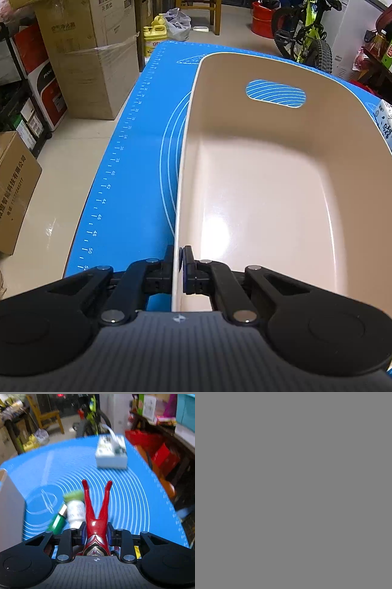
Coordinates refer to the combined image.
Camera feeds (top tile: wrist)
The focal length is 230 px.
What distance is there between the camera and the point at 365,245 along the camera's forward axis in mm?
186

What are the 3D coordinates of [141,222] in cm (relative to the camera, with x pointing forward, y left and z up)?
(22.6, 5.6, -2.8)

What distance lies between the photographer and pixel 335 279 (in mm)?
209

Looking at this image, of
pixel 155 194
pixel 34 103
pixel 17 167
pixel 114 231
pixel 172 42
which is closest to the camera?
pixel 114 231

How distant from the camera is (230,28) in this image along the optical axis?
1.645m

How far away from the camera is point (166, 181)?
0.831 feet

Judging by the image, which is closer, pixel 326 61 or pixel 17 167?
pixel 326 61

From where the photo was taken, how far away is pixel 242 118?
273 millimetres

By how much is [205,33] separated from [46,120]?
57.43 inches

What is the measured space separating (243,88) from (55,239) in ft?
2.343

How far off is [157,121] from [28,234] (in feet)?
2.223

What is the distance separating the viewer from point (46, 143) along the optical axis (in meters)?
0.836

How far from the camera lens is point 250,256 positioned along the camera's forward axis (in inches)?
8.60

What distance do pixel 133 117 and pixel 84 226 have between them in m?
0.172

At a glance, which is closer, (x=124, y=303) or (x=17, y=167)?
(x=124, y=303)

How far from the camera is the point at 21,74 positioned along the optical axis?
0.551 metres

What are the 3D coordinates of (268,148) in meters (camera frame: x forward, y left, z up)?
(0.292, -0.100, 0.065)
